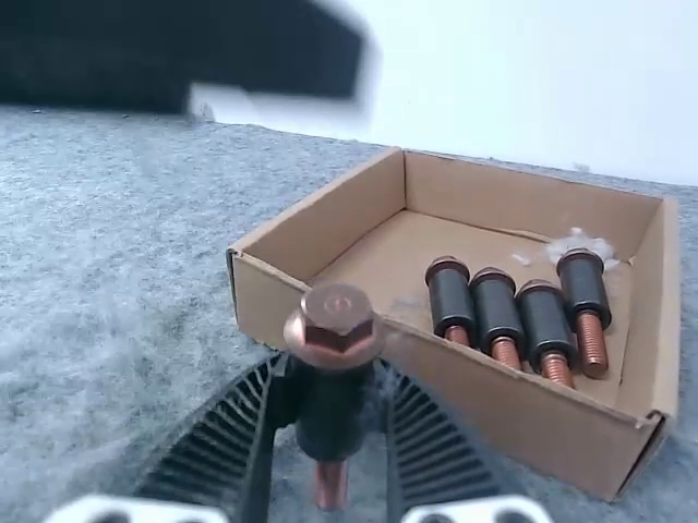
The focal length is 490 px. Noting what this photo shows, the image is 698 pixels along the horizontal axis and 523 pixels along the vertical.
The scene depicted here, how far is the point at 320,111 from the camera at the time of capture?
424 millimetres

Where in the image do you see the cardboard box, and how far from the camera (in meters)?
(316, 218), 0.243 meters

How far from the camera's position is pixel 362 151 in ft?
1.326

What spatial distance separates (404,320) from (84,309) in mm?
146

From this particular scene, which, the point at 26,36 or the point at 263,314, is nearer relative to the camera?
the point at 263,314

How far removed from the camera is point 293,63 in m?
0.412

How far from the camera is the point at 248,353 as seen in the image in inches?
8.05

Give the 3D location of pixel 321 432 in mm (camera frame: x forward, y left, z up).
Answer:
(118, 9, -41)

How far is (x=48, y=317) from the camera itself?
0.222 meters

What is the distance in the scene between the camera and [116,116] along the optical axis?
0.494 m

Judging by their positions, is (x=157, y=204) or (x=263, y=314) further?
(x=157, y=204)

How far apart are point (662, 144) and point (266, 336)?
30.4cm

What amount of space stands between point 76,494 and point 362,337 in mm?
112

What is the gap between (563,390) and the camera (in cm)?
14.2

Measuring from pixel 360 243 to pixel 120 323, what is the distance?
128 millimetres

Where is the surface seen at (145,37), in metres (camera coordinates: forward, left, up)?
(0.452, 0.196, 0.206)

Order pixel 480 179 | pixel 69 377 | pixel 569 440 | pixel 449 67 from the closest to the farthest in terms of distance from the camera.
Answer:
pixel 569 440 < pixel 69 377 < pixel 480 179 < pixel 449 67

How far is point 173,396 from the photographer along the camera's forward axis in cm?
18.5
